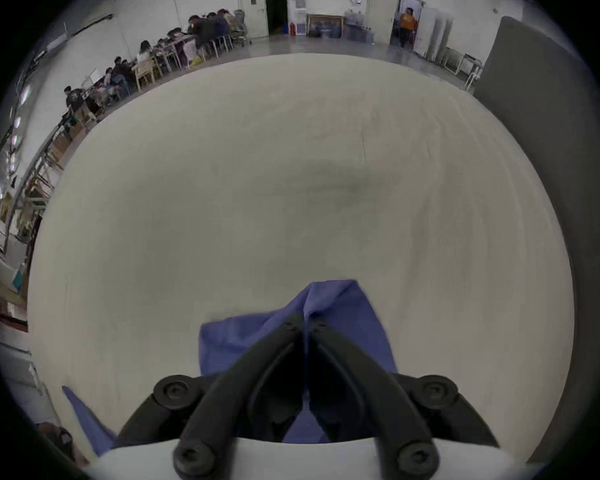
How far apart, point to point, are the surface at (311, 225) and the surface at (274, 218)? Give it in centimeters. Approximately 7.2 centimeters
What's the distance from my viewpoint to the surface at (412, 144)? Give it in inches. Approximately 14.9 inches
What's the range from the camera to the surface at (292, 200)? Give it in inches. Approximately 13.8 inches
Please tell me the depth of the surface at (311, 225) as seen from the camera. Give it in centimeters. Approximately 35.4 centimeters
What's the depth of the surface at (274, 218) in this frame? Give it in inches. Approximately 13.8 inches
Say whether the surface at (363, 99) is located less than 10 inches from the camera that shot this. No
